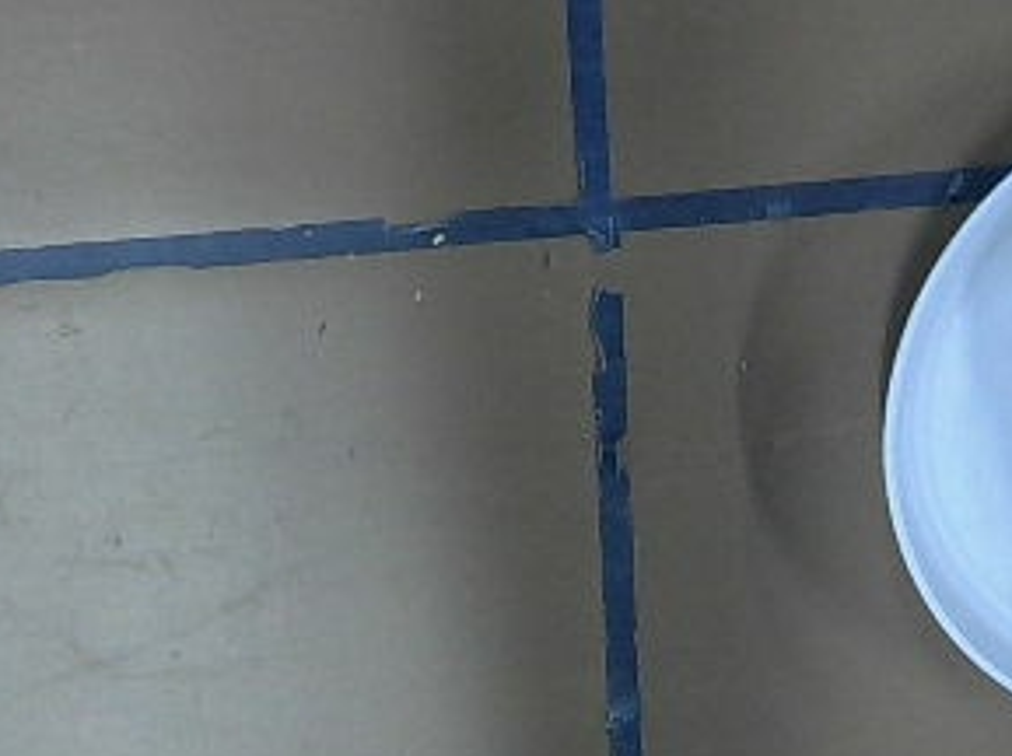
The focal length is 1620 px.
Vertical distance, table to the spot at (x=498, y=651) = 0.0 cm
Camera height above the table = 47.4 cm
